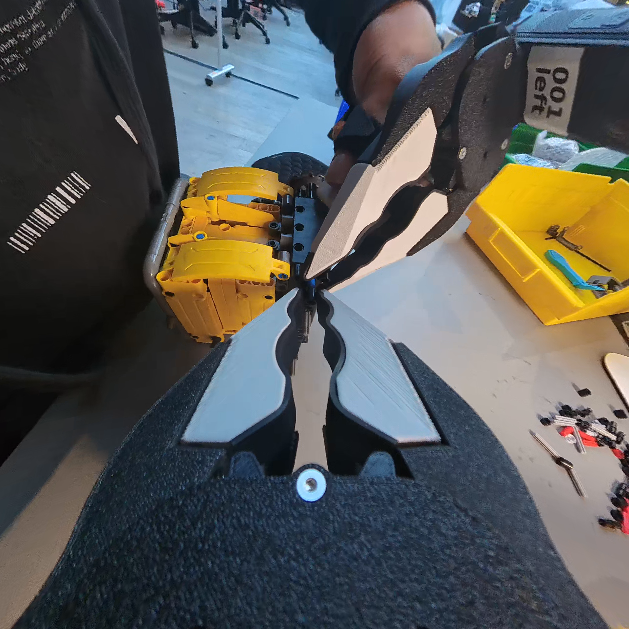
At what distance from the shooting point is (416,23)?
6.27 inches

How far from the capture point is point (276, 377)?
80 millimetres

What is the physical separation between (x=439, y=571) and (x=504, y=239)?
1.380 ft

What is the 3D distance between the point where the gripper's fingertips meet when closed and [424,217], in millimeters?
83

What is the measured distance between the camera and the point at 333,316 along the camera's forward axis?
109 mm

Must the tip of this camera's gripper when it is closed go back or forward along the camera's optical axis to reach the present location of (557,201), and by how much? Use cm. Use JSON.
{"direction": "forward", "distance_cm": 28.8}

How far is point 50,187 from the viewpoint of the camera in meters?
0.136

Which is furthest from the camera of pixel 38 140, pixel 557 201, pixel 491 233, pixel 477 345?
pixel 557 201

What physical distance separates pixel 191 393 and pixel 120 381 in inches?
6.33

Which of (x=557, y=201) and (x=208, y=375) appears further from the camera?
(x=557, y=201)

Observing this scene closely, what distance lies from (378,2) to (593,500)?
1.324 feet

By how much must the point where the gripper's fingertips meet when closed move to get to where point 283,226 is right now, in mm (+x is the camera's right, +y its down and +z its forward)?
(-20, -43, 19)

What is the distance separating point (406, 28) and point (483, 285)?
0.298 metres

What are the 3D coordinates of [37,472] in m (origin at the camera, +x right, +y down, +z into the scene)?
(-0.162, 0.093, 0.155)

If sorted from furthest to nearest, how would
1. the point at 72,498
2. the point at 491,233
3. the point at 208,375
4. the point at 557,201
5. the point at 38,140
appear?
the point at 557,201 → the point at 491,233 → the point at 72,498 → the point at 38,140 → the point at 208,375

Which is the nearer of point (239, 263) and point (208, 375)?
point (208, 375)

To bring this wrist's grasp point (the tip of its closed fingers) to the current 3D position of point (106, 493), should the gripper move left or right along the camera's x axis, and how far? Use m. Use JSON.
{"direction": "left", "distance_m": 0.042}

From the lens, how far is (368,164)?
12.7 centimetres

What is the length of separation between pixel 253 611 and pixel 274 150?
1.730ft

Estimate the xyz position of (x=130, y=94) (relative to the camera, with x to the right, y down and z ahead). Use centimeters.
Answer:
(-11.0, -13.1, 15.8)

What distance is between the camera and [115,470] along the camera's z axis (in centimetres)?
5.8

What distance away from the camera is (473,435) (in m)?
0.065

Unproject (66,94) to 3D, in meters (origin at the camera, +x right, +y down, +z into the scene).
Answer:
(-0.123, -0.109, 0.131)

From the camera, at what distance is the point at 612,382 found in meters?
0.309

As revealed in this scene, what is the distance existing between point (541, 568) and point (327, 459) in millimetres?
165

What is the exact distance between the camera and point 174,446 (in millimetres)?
62

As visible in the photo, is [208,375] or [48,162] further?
[48,162]
